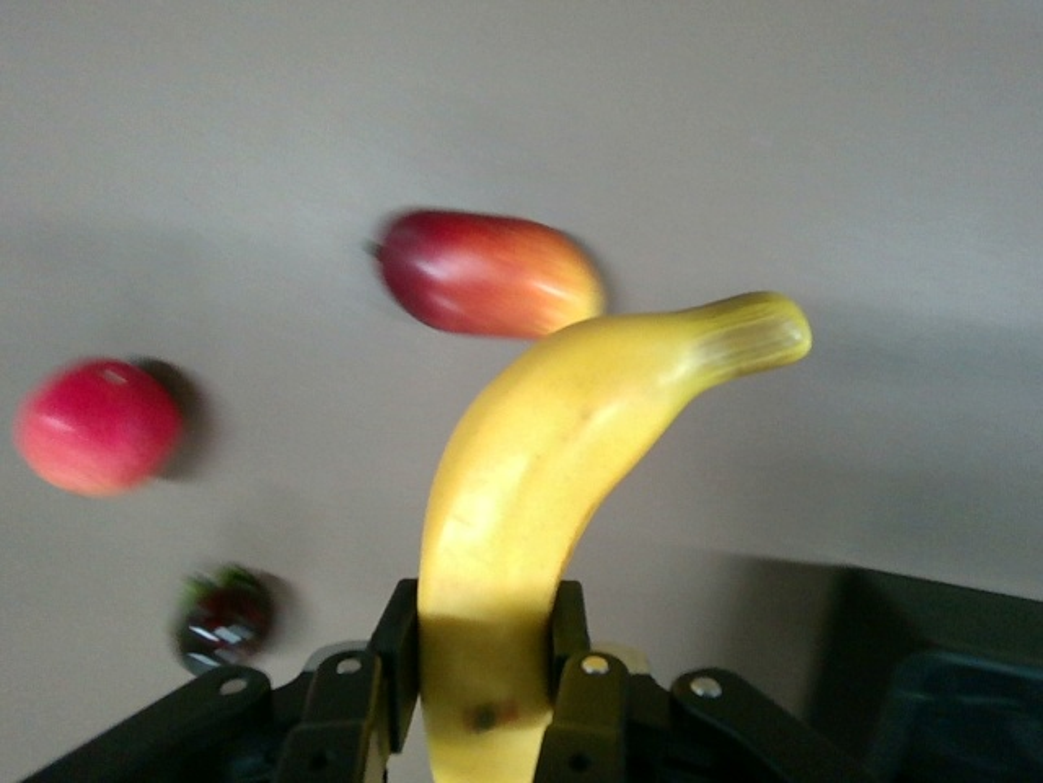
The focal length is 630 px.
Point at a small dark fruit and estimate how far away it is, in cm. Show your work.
Location: (224, 615)
Endpoints: (179, 610), (270, 633)
Span in pixels = √((270 − 179)² + (633 − 610)²) = 94 px
Real span ≈ 5.7 cm
Distance from the camera = focal length × real span / span in pixels = 630 × 5.7 / 94 = 38.2 cm
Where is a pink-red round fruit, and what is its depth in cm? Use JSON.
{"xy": [98, 424], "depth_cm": 34.6}
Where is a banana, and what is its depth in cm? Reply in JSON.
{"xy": [554, 457], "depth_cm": 12.8}
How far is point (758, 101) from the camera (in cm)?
32.8
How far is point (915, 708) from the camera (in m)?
0.281
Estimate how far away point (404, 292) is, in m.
0.324
